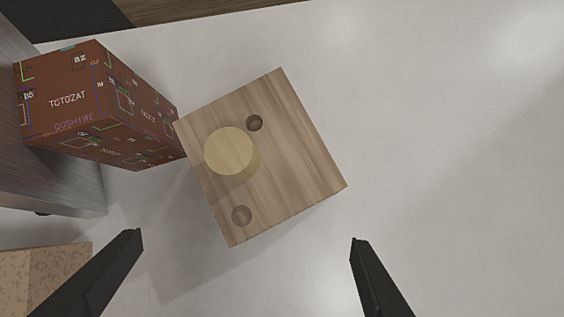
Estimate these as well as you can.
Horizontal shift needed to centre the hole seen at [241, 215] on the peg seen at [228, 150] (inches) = 1.6
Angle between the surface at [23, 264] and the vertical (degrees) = 89
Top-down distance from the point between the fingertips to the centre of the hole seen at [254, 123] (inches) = 3.2
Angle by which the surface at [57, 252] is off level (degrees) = 90
